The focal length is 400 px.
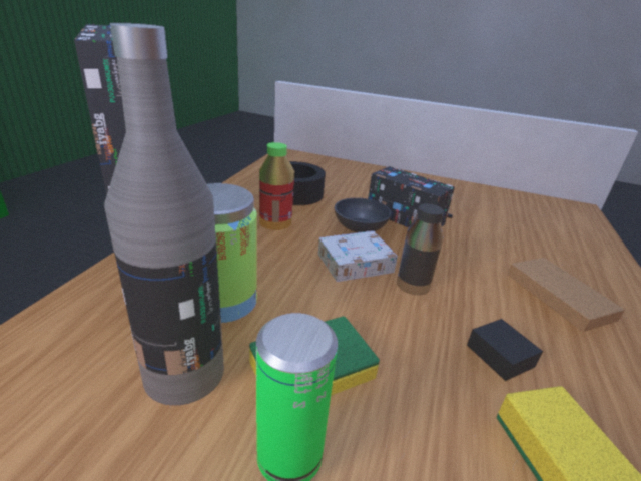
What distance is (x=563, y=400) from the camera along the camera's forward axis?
354 millimetres

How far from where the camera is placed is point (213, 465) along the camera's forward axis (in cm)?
31.4

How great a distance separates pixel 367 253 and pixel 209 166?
93.16 inches

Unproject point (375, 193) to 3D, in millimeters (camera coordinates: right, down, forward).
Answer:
(98, -84, 714)

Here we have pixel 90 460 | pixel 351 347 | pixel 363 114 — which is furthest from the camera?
pixel 363 114

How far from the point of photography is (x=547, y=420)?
334 millimetres

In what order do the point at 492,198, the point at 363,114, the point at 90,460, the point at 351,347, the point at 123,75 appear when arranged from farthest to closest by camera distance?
the point at 363,114, the point at 492,198, the point at 351,347, the point at 90,460, the point at 123,75

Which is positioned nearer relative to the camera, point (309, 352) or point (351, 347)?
point (309, 352)

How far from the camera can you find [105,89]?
12.85 inches

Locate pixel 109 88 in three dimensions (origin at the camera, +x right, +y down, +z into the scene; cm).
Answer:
(-17.4, -12.5, 32.7)

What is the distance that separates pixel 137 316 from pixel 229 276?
0.120 metres

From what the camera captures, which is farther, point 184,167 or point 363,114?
point 363,114

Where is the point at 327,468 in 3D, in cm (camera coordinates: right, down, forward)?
(0.5, 18.4, 31.9)

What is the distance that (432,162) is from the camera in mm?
931

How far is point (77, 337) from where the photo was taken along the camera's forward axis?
1.374 feet

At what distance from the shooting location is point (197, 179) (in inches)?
11.26

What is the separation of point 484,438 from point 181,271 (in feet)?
0.979

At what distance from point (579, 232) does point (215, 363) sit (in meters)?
0.694

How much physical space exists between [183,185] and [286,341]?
5.00 inches

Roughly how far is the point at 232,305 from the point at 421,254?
0.237 m

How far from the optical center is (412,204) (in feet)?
2.209

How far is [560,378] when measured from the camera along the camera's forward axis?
1.382ft

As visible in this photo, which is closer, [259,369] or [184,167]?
[259,369]
